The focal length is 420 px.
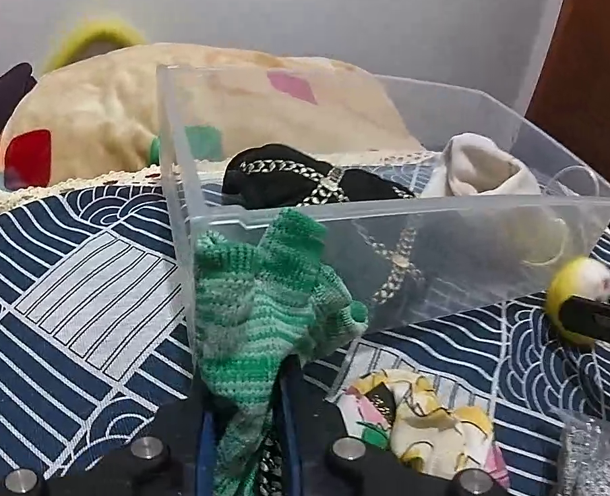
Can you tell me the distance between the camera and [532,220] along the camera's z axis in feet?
0.554

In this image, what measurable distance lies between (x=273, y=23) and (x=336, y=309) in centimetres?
153.0

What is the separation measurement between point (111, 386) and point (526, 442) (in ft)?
0.593

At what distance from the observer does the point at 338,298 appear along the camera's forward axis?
0.394ft

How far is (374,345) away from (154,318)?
3.91 inches

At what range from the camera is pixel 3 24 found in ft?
3.125

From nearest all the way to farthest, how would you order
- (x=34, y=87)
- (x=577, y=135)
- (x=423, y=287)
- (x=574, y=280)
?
(x=423, y=287) → (x=574, y=280) → (x=34, y=87) → (x=577, y=135)

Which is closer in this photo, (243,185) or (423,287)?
(423,287)

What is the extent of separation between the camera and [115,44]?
1.196m

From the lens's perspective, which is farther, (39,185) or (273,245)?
(39,185)

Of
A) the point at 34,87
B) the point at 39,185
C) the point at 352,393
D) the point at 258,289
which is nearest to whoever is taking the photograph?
the point at 258,289

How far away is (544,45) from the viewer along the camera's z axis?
6.078ft

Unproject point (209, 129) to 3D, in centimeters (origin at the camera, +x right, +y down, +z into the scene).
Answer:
(-6.1, -7.8, 25.6)

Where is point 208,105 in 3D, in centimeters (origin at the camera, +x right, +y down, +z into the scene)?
(-5.9, -9.0, 24.5)

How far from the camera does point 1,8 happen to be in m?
0.914

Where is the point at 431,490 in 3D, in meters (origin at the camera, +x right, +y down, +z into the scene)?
(0.027, 0.048, 0.070)

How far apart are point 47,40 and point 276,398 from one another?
1485 millimetres

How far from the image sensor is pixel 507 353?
0.622ft

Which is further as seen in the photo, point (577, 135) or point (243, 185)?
point (577, 135)

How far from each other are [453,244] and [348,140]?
17.9cm

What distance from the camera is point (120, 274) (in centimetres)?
19.0

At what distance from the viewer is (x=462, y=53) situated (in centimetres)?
178.9

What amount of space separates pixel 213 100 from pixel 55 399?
194 millimetres
